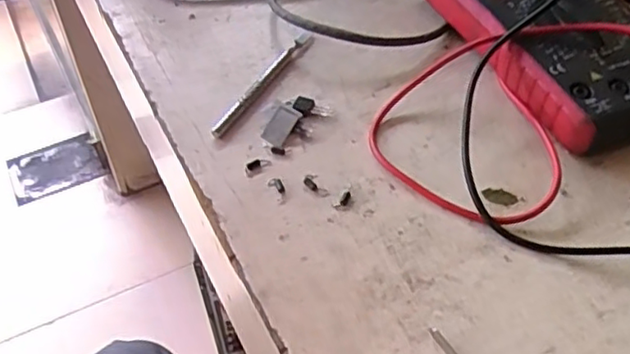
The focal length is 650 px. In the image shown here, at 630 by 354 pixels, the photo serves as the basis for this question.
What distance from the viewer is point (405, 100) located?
32.8cm

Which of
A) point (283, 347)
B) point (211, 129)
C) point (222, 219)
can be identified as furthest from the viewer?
point (211, 129)

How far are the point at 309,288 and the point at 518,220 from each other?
95 millimetres

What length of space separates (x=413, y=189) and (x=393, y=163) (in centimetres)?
1.8

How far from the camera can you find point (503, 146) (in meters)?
0.310

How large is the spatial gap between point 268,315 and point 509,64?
6.82 inches

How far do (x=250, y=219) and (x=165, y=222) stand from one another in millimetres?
954

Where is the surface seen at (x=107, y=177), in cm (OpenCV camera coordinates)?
(-39.7, 0.1, 124.3)

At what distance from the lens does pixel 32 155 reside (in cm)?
124.7

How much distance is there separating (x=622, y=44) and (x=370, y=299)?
181 millimetres

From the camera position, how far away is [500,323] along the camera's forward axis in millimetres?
253

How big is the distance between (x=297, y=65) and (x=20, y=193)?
1.021 meters

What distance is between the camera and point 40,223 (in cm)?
118.8

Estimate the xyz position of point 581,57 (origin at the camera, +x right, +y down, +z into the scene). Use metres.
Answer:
(0.128, -0.057, 0.311)

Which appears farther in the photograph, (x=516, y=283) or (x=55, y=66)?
(x=55, y=66)

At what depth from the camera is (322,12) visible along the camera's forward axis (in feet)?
1.272

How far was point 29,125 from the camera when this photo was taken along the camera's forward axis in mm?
1286

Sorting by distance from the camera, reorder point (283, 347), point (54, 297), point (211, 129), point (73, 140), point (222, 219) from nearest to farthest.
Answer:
point (283, 347)
point (222, 219)
point (211, 129)
point (54, 297)
point (73, 140)

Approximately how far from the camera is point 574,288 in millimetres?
261

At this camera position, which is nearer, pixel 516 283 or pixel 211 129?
pixel 516 283

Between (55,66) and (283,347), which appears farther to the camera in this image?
(55,66)

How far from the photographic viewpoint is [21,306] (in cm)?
116.1

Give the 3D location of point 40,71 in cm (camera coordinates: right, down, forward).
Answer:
(-60.3, -23.2, 142.8)
